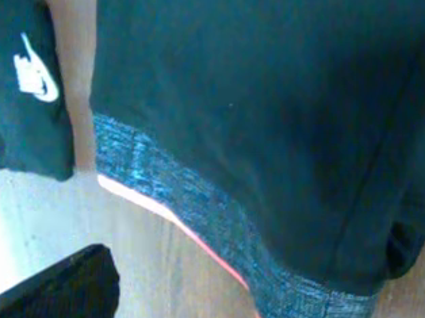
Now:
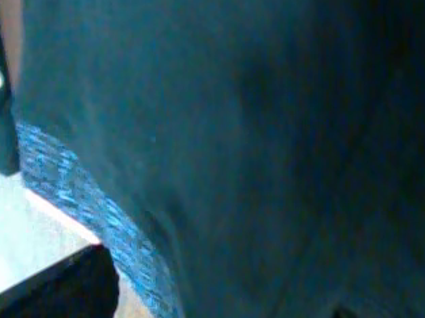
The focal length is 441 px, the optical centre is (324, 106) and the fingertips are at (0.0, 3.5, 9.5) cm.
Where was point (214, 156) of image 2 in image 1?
[287, 108]
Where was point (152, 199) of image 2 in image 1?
[230, 155]
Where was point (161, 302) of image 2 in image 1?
[236, 249]
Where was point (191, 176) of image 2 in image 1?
[267, 124]
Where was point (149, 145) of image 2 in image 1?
[227, 111]
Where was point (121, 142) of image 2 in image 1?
[200, 114]
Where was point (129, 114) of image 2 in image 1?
[208, 88]
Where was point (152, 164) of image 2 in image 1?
[229, 126]
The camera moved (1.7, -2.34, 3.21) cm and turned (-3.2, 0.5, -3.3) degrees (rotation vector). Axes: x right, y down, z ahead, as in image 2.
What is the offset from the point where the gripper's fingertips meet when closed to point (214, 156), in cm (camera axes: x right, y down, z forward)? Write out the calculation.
In image 1: (287, 108)
Lens distortion: small
With the camera's turn undone = (287, 108) rotated by (3.2, -0.5, 3.3) degrees = (284, 81)
Disparity in y = 81 − 156 = -75 px
Pixels from centre = 81 − 106 = -25 px
Depth = (focal length × move down − pixels from centre × move ahead) / disparity = (441 × (-2.34) − (-25) × 3.21) / (-75) = (-1031.94 − (-80.25)) / (-75) = -951.69 / (-75) = 12.7 cm
Right of the camera = (x − centre x) × depth / focal length = (214 − 324) × 12.7 / 441 = -3.2 cm
Down from the camera = (y − centre y) × depth / focal length = (156 − 106) × 12.7 / 441 = 1.4 cm
Offset = (right, down, depth) − fingertips = (-3.2, 1.4, 12.7) − (0.0, 3.5, 9.5) = (-3.2, -2.1, 3.2) cm
Would the fingertips close on that exact spot? no
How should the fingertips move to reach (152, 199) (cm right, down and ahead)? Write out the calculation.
In image 1: (230, 155)
Lens distortion: small
With the camera's turn undone = (230, 155) rotated by (3.2, -0.5, 3.3) degrees = (224, 125)
Disparity in y = 125 − 199 = -74 px
Pixels from centre = 125 − 106 = 19 px
Depth = (focal length × move down − pixels from centre × move ahead) / disparity = (441 × (-2.34) − 19 × 3.21) / (-74) = (-1031.94 − 60.99) / (-74) = -1092.93 / (-74) = 14.8 cm
Right of the camera = (x − centre x) × depth / focal length = (152 − 324) × 14.8 / 441 = -5.8 cm
Down from the camera = (y − centre y) × depth / focal length = (199 − 106) × 14.8 / 441 = 3.1 cm
Offset = (right, down, depth) − fingertips = (-5.8, 3.1, 14.8) − (0.0, 3.5, 9.5) = (-5.8, -0.4, 5.3) cm
Would the fingertips close on that exact spot? no
